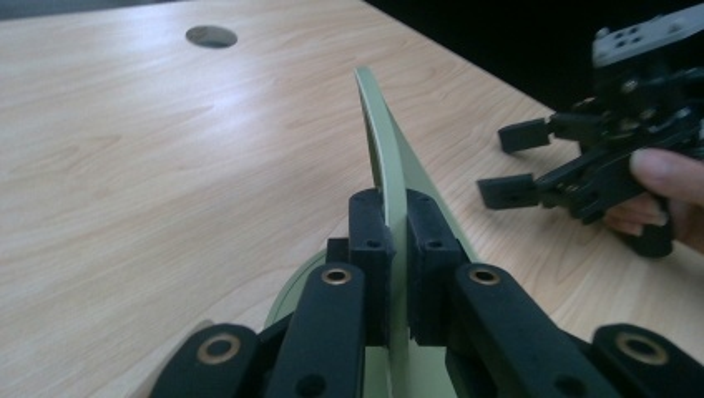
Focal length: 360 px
**Question:** distance from camera to the point at (261, 281)? Measure in cm. Answer in JSON.
**Answer:** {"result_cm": 20.0}

**Question:** Say whether the point at (178, 106) is located less than 40 centimetres from the camera that shot this. Answer in JSON.
**Answer:** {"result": true}

**Question:** From the camera's point of view, is the point at (583, 191) more than 50 centimetres away? Answer in JSON.
**Answer:** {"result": false}

**Question:** what's the real distance the point at (190, 35) to the point at (588, 249)
Measure in cm. Answer in JSON.
**Answer:** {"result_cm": 40.5}

